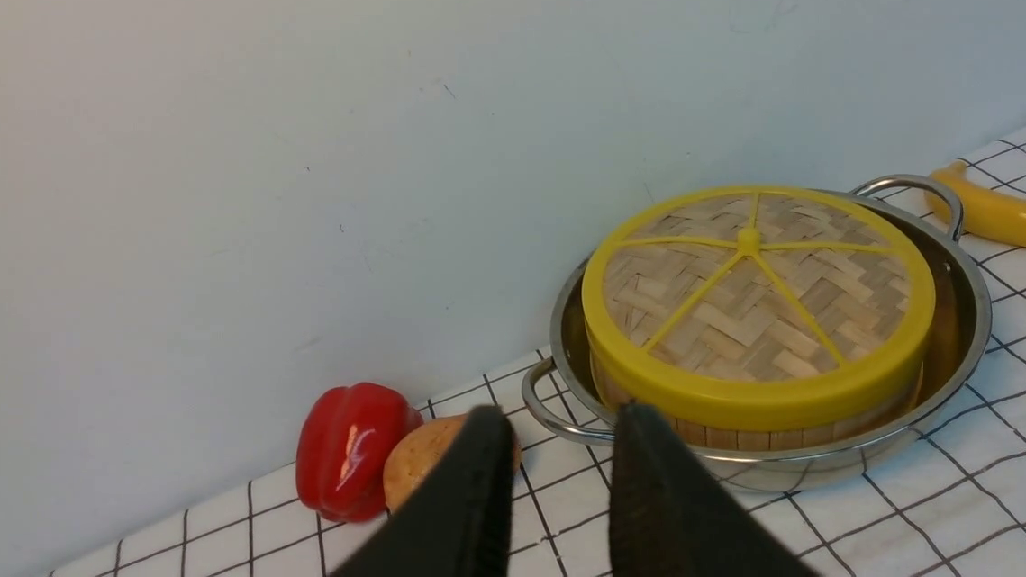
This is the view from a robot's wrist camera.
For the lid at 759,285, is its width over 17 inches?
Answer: no
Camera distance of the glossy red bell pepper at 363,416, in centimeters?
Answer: 53.0 centimeters
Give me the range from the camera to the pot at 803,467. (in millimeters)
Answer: 438 millimeters
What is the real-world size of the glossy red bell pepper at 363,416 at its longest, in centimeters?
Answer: 9.0 centimeters
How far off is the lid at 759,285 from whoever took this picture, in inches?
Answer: 19.8 inches
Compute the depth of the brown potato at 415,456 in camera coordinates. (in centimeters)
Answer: 50.7 centimeters
